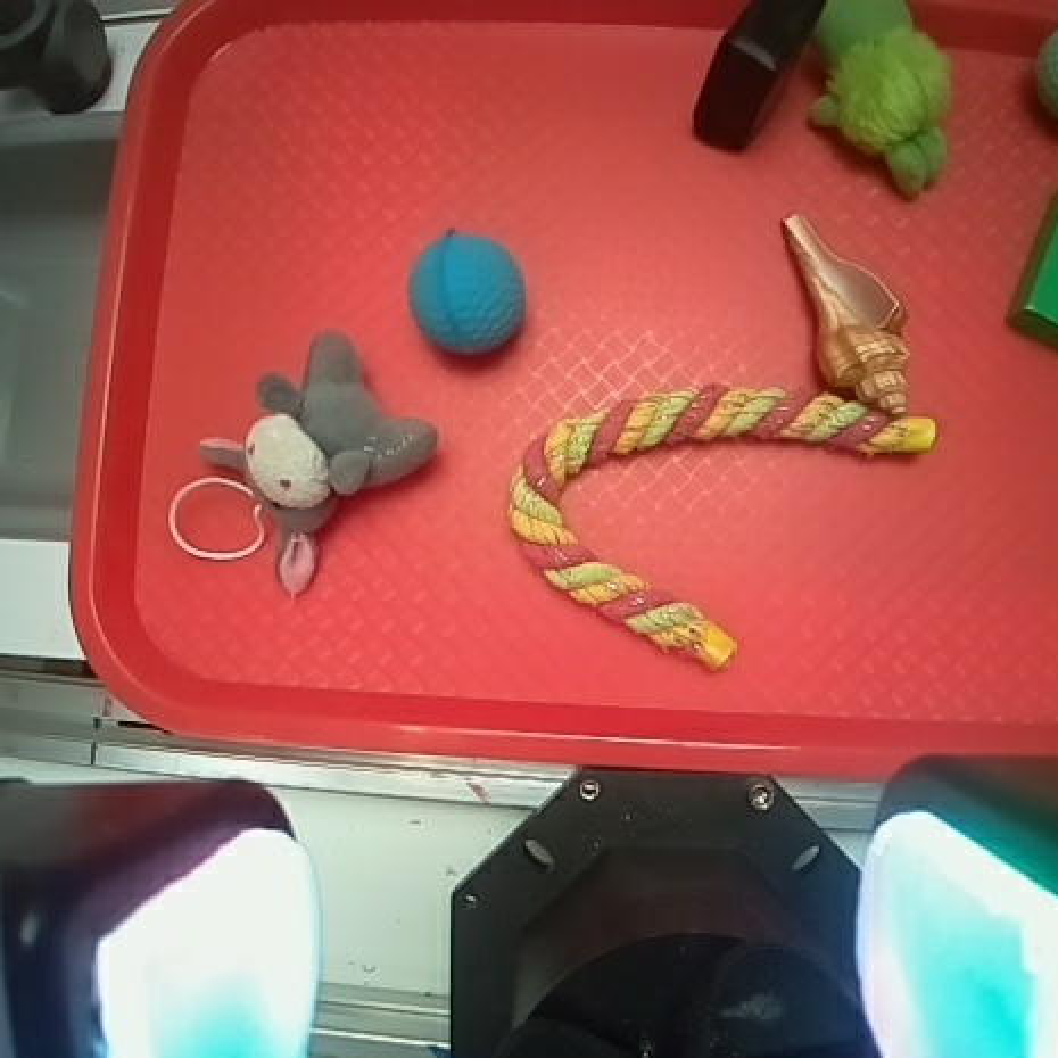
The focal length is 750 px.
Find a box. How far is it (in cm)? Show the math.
Location: (754, 64)
Endpoints: (718, 50), (786, 82)
Size in pixels = sqrt((786 - 718)^2 + (82 - 50)^2) = 75 px
Actual size ≈ 2.6 cm
Depth = focal length * actual size / size in pixels = 750 * 2.6 / 75 = 26.0 cm
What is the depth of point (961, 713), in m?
0.26
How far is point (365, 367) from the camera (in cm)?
27.7
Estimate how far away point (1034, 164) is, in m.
0.28
